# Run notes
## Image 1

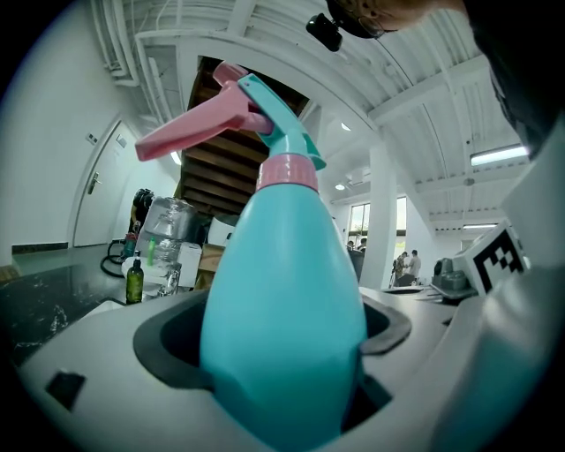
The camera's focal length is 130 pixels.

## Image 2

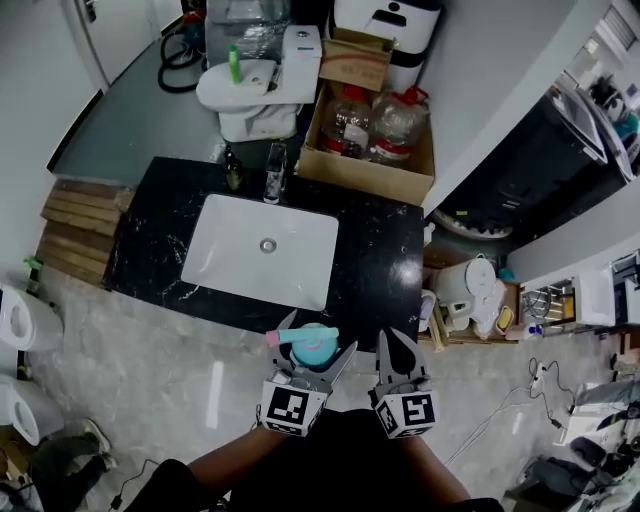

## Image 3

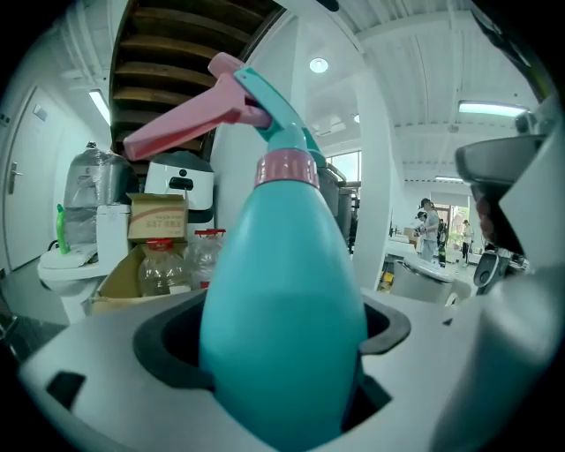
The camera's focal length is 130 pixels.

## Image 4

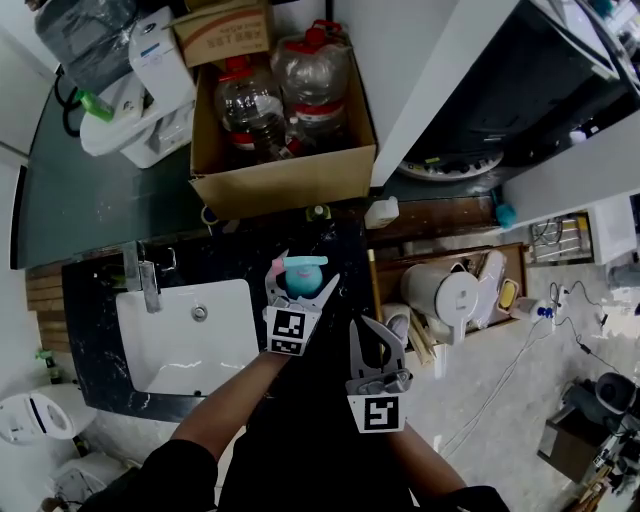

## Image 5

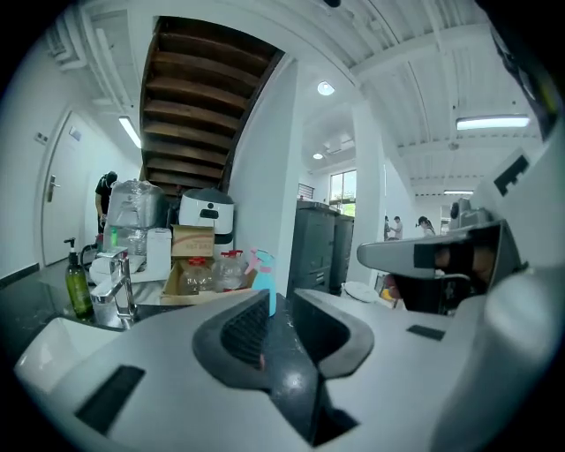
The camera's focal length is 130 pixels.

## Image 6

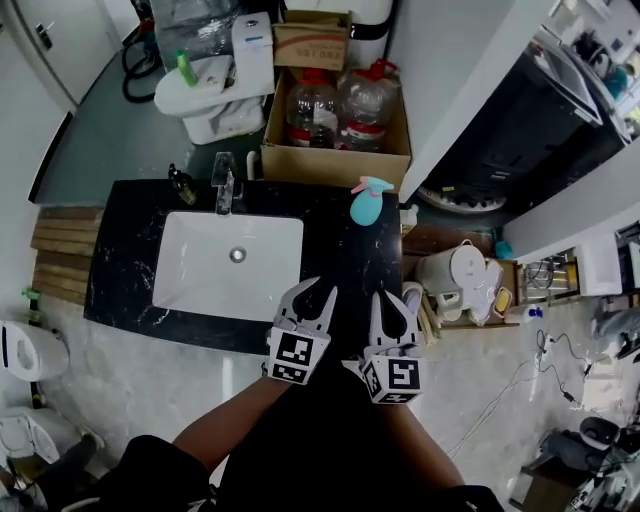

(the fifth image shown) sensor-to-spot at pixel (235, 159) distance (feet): 6.9
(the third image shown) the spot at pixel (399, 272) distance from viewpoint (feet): 0.8
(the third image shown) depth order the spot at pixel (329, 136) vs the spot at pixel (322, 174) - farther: spot at pixel (329, 136)
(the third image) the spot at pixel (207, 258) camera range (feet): 2.0
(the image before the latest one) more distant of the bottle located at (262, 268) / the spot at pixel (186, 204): spot at pixel (186, 204)
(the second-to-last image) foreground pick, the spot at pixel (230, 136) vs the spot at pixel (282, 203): spot at pixel (282, 203)
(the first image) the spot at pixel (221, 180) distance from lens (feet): 6.3
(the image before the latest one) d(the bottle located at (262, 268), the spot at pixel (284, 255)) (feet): 1.3
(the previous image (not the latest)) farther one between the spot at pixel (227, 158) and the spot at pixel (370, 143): spot at pixel (227, 158)
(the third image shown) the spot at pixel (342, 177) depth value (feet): 2.9
